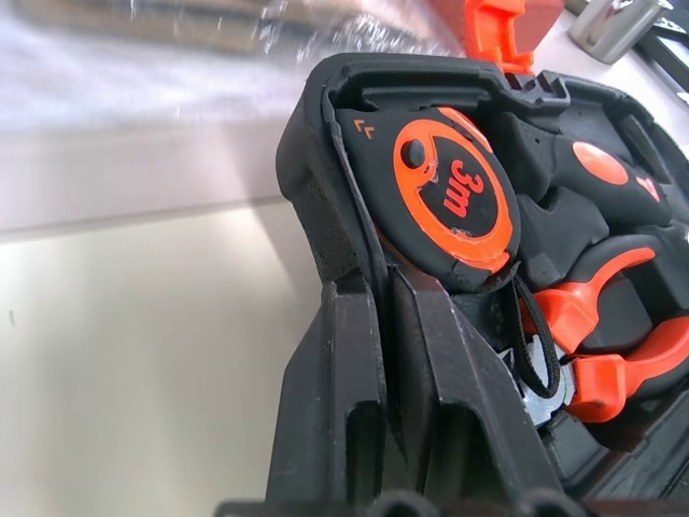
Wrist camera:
Would you say pixel x=501, y=390 lies more than 3.1 centimeters from where the camera is?
yes

Would you say the orange tape measure seen at x=457, y=194 lies more than 20 centimeters from where the camera is?
no

Would you say pixel x=565, y=428 lies more than 7 centimeters from where the camera is?
yes

Would you say pixel x=311, y=228 lies more than 6.8 centimeters from where the camera is?
yes

Would you say pixel x=107, y=467 lies more than 4 centimeters from where the camera is?
yes

Would you say pixel x=584, y=481 lies more than 4.4 centimeters from where the camera is?
yes

Camera distance of pixel x=186, y=97? (Unit: centimeters) Round it.
19 centimeters

